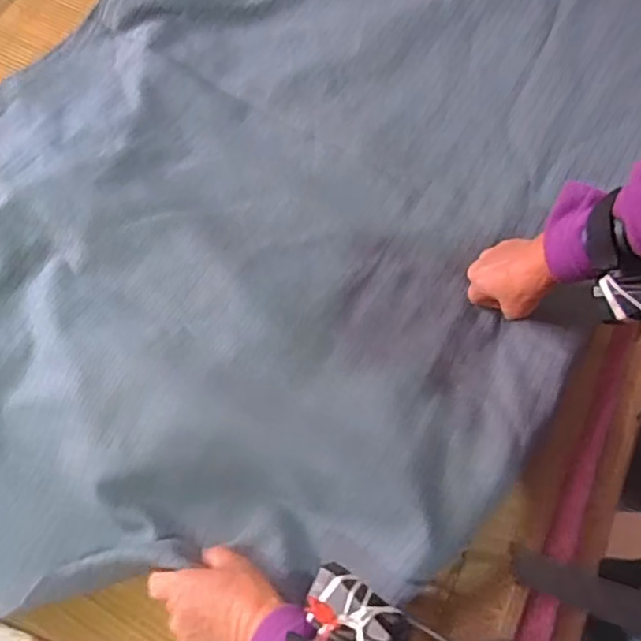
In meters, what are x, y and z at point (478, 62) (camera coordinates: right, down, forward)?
(0.203, -0.337, 0.744)

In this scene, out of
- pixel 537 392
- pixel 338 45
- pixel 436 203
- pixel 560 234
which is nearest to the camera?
pixel 560 234

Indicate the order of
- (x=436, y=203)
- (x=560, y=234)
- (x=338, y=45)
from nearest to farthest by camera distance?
(x=560, y=234) < (x=436, y=203) < (x=338, y=45)

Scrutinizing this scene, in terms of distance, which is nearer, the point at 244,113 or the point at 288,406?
the point at 288,406

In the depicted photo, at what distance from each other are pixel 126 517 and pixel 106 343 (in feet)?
0.540

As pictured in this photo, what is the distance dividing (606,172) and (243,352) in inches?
18.90

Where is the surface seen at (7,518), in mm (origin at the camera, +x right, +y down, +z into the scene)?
(-289, 177, 560)

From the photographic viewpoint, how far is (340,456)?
1.803 feet

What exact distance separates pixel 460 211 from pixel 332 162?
0.160 meters

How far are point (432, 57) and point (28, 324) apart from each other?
0.586m

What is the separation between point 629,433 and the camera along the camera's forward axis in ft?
1.974

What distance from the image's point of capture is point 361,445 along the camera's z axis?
0.558m

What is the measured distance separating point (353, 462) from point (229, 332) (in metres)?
0.171

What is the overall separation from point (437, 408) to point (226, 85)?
0.476m

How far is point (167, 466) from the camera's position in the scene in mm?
550

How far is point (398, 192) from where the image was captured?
68.8 cm

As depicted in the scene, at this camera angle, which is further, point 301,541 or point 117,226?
point 117,226

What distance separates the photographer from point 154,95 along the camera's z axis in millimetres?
716

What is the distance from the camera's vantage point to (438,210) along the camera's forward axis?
68.0 cm

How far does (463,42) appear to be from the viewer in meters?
0.753

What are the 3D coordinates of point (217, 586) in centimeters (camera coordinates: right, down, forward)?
(-8.2, 20.3, 48.8)

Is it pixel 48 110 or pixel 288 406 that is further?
pixel 48 110

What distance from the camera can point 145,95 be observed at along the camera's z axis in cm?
71.4
